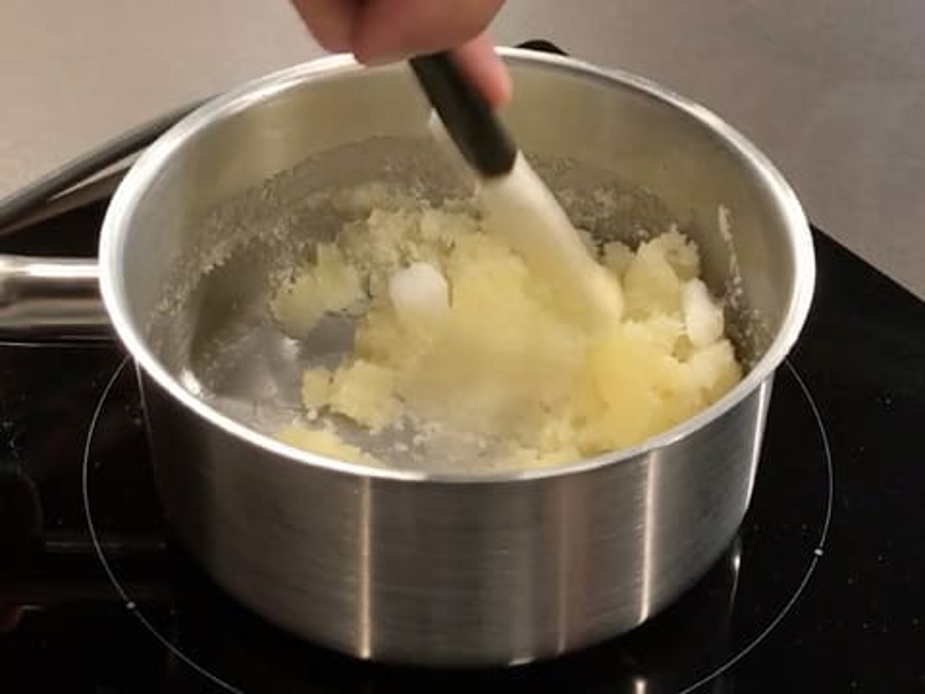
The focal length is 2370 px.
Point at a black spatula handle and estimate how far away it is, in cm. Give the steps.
Position in the image: (465, 114)
Edge pixels: (422, 56), (505, 172)
Span in the image = sqrt((505 - 422)^2 + (172 - 56)^2) = 143 px
Real span: about 3.6 cm
Depth = focal length * real span / span in the image = 2370 * 3.6 / 143 = 59.7 cm
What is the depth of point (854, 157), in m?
0.808
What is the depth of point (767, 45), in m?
0.855
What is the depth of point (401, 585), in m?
0.572
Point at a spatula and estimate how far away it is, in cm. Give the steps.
Position in the image: (517, 193)
Edge pixels: (421, 56), (607, 322)
Span in the image = sqrt((607 - 421)^2 + (322 - 56)^2) = 325 px
Real span: about 8.7 cm
Depth = focal length * real span / span in the image = 2370 * 8.7 / 325 = 63.4 cm
